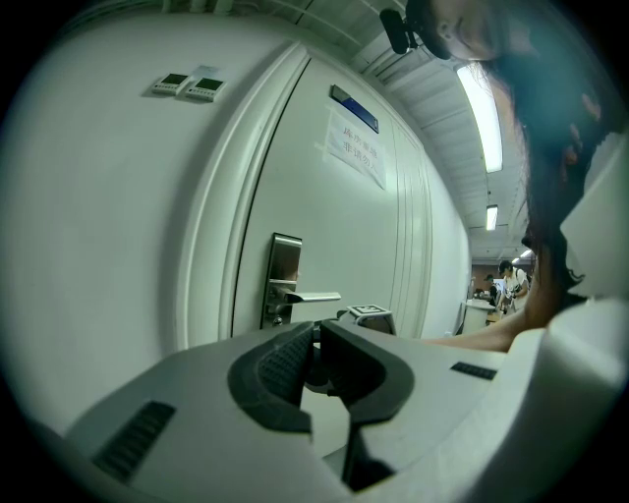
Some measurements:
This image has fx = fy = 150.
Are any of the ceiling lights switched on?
Yes, the ceiling lights are glowing.
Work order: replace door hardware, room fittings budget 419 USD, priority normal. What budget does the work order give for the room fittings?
419 USD
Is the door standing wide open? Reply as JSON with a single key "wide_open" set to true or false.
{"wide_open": false}
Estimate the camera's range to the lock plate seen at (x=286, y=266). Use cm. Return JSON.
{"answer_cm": 33.2}
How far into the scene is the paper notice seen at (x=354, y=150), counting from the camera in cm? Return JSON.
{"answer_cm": 47.2}
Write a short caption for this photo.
A gripper's fisheye view of a pale door in an indoor workspace, with a person leaning in at the right.
